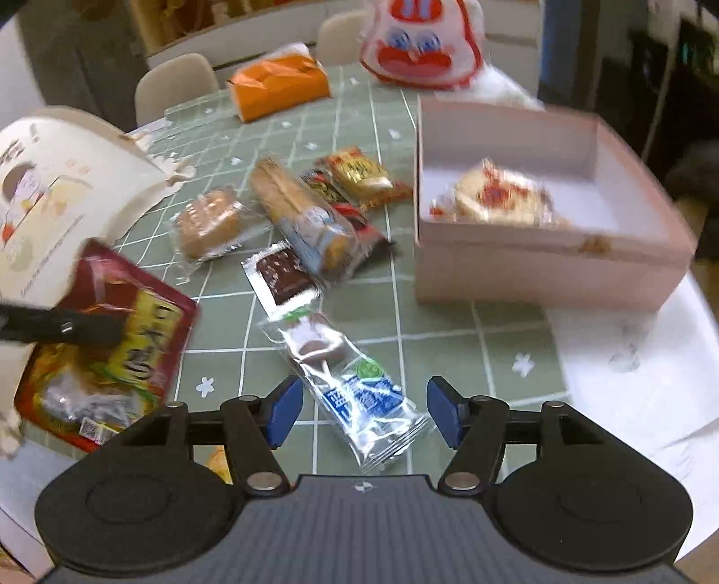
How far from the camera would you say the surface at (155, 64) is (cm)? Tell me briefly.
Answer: In camera coordinates, the surface at (155, 64) has a depth of 100.1 centimetres.
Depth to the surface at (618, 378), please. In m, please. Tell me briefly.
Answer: From the viewpoint of this photo, the surface at (618, 378) is 0.166 metres away.
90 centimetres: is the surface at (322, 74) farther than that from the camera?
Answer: no
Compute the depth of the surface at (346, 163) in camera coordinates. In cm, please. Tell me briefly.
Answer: The surface at (346, 163) lies at roughly 29.7 centimetres from the camera.
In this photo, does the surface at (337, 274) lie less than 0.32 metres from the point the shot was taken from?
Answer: yes
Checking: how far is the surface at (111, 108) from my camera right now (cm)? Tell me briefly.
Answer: From the viewpoint of this photo, the surface at (111, 108) is 112.6 centimetres away.
